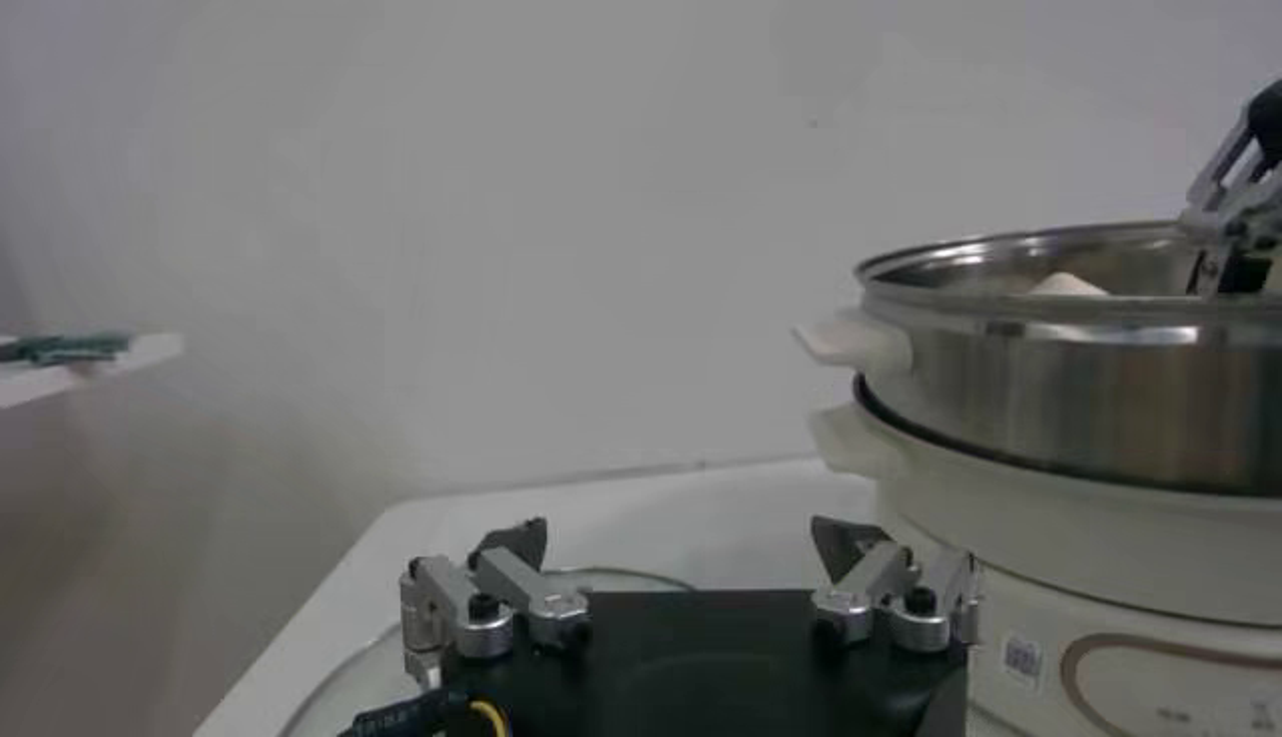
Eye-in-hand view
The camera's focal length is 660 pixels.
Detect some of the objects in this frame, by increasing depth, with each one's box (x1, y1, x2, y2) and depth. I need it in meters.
white wall shelf: [0, 332, 184, 411], 0.415 m
dark green object: [0, 332, 132, 366], 0.459 m

